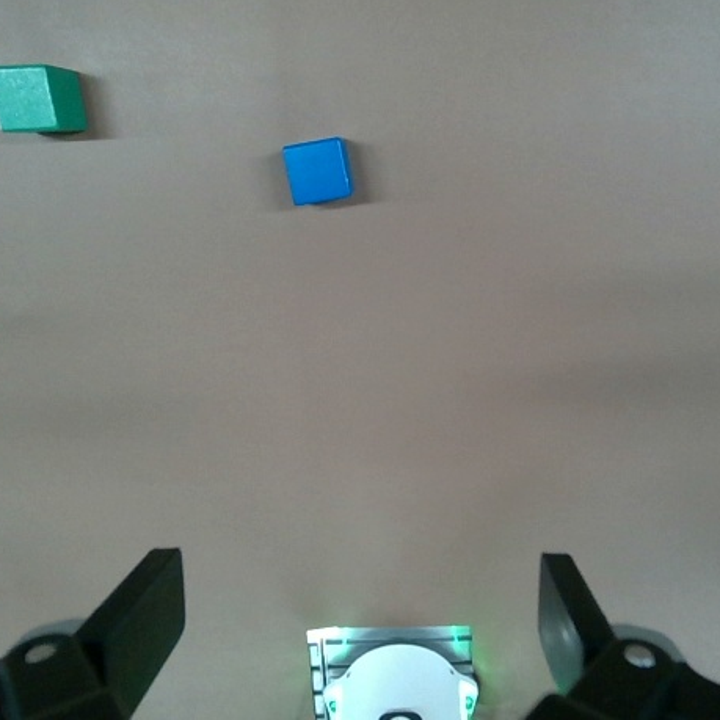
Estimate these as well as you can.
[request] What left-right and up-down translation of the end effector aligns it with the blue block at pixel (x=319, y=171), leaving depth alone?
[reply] left: 6.2 centimeters, up: 16.6 centimeters
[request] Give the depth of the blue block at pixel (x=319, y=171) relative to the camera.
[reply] around 51.8 centimeters
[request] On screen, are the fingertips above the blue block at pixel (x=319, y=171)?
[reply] no
